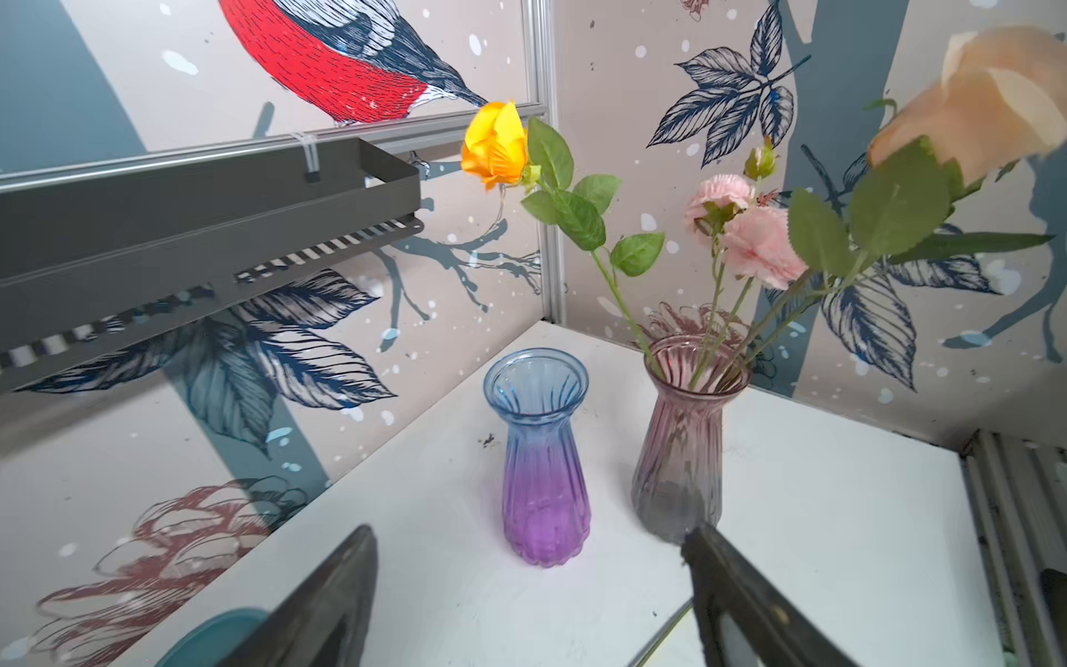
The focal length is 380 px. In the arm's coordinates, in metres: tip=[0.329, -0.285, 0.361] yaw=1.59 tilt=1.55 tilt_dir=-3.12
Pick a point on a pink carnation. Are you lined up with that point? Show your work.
Pink carnation: at (728, 188)
Spot straight below the gripper: below the picture
Error right in the picture ≈ 0.210 m
Error up in the picture ≈ 0.340 m
Picture right, in the arm's axes = (cos(yaw), sin(yaw)) = (cos(1.59), sin(1.59)) = (-0.019, 1.000)
Picture up, in the arm's axes = (-sin(yaw), cos(yaw)) = (-1.000, -0.019)
Move = error right * picture right + error up * picture up = 0.210 * (-0.019, 1.000) + 0.340 * (-1.000, -0.019) = (-0.344, 0.204) m
Target = tip + move = (0.329, -0.285) + (-0.344, 0.204) = (-0.015, -0.081) m
Length of the move = sqrt((-0.344)^2 + 0.204^2) = 0.400 m
Lined up (within 0.02 m)? 0.400 >= 0.02, so no
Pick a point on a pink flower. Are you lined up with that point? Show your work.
Pink flower: at (757, 251)
Spot straight below the gripper: below the picture
Error right in the picture ≈ 0.196 m
Error up in the picture ≈ 0.248 m
Picture right, in the arm's axes = (cos(yaw), sin(yaw)) = (cos(1.59), sin(1.59)) = (-0.019, 1.000)
Picture up, in the arm's axes = (-sin(yaw), cos(yaw)) = (-1.000, -0.019)
Move = error right * picture right + error up * picture up = 0.196 * (-0.019, 1.000) + 0.248 * (-1.000, -0.019) = (-0.252, 0.191) m
Target = tip + move = (0.329, -0.285) + (-0.252, 0.191) = (0.077, -0.094) m
Length of the move = sqrt((-0.252)^2 + 0.191^2) = 0.316 m
Lined up (within 0.02 m)? 0.316 >= 0.02, so no
